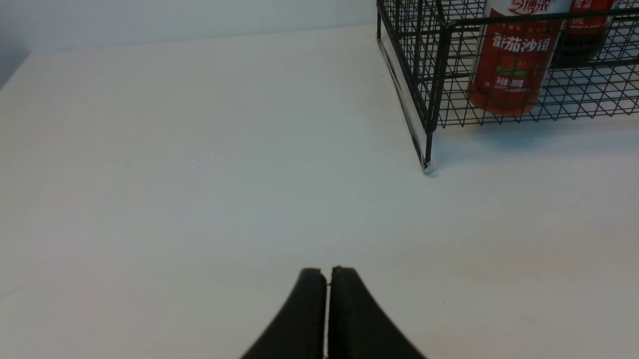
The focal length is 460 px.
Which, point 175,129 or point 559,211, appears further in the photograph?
point 175,129

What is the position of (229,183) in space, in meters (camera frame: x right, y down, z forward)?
(-0.071, 0.003, 0.364)

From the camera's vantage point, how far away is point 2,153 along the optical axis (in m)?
0.404

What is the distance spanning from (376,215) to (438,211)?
0.045 m

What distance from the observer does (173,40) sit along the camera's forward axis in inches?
22.06

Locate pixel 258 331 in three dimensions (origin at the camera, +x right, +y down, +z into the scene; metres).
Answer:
(-0.035, 0.088, 0.266)

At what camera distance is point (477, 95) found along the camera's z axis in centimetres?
35.8

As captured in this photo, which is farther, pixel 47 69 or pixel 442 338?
pixel 47 69

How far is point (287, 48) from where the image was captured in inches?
21.07

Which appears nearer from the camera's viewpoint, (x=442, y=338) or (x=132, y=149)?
(x=442, y=338)

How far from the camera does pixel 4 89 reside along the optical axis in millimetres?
489

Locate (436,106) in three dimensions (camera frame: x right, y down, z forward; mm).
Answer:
(82, -52, 326)

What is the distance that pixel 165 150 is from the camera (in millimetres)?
400

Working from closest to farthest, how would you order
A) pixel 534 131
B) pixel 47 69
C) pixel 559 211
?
pixel 559 211, pixel 534 131, pixel 47 69

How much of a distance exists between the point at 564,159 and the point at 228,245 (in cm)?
27.1

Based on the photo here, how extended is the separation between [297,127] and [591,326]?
10.53 inches

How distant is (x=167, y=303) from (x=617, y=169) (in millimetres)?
343

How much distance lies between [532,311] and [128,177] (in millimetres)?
307

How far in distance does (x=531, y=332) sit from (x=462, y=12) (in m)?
0.404

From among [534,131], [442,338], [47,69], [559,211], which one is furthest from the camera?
[47,69]

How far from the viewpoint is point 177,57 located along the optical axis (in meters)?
0.530

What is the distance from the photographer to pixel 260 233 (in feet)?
1.061

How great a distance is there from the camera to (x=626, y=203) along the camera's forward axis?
33.2 centimetres
